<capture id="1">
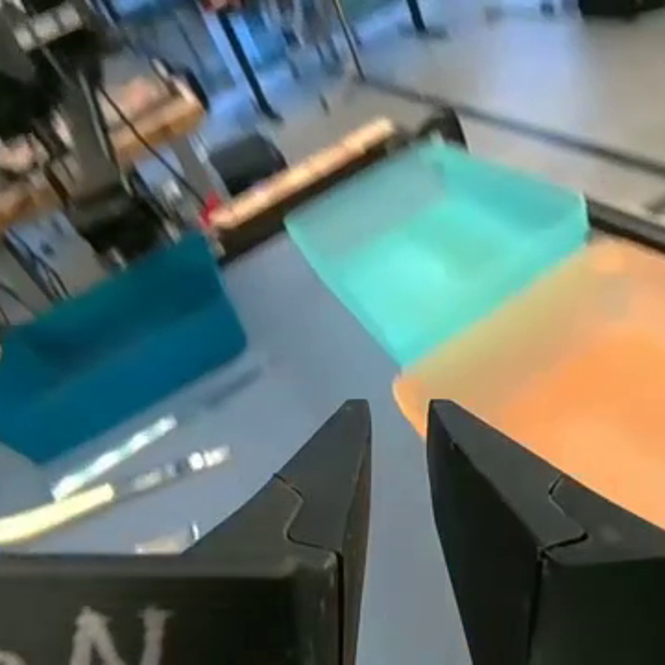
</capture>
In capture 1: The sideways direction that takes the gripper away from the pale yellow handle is right.
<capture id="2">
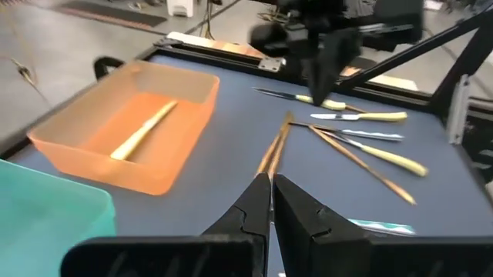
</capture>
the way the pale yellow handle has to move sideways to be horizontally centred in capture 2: left.
